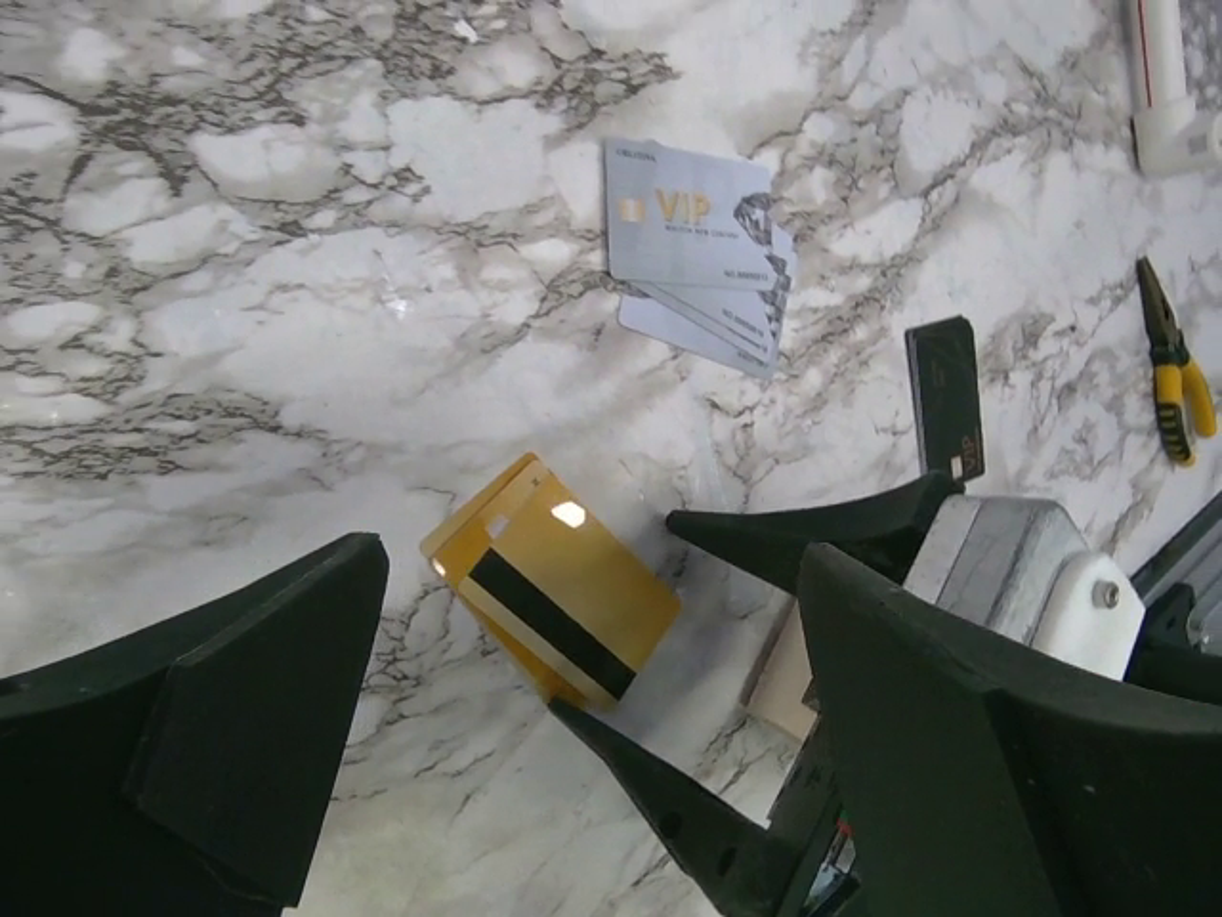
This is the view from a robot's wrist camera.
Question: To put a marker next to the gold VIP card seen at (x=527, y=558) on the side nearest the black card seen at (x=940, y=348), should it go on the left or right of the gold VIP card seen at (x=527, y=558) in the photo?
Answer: right

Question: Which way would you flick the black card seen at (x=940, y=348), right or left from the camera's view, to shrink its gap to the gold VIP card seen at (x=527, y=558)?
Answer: left

